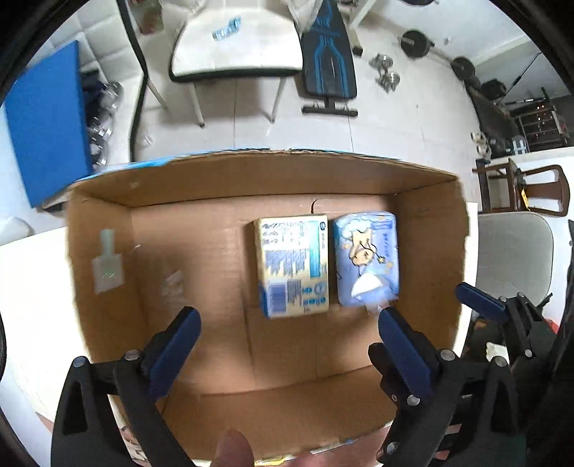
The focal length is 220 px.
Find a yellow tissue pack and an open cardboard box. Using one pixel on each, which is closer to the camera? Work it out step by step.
Yellow tissue pack: pixel (292, 264), depth: about 17.8 cm
Open cardboard box: pixel (201, 179), depth: about 14.3 cm
Depths: 14.3 < 17.8
Closer to the camera: open cardboard box
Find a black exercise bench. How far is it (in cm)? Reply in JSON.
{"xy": [328, 56], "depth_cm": 73.5}
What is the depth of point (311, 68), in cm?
74.8
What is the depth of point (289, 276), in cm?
17.8
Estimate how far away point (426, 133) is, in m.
1.053
